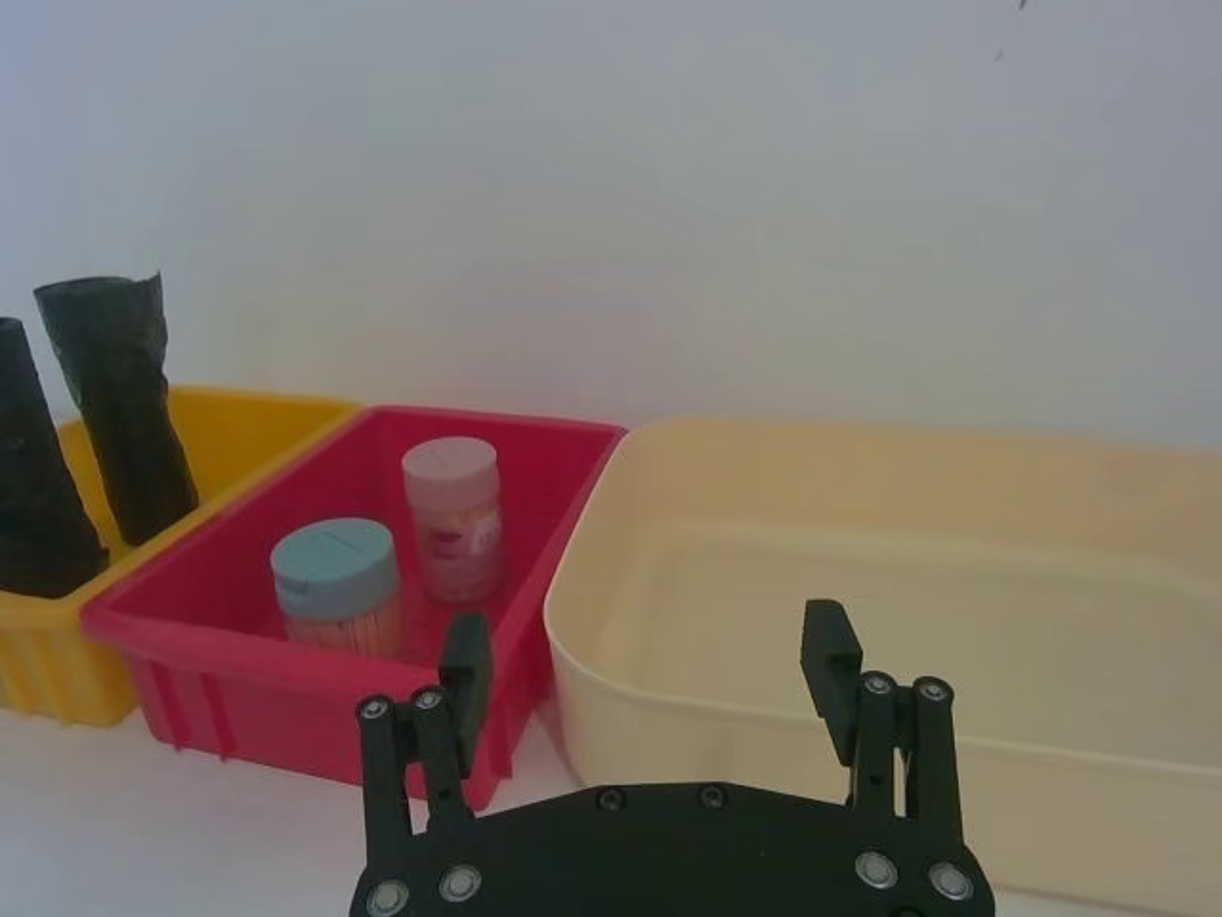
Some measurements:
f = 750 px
Query: Okay, and how long is the pink-lidded jar at (451, 476)? (in inches) Round it.
Result: I'd say 4 inches.
Query: Can the hand, opened 0.71 inches, get around the pink-lidded jar at (451, 476)?
Result: No
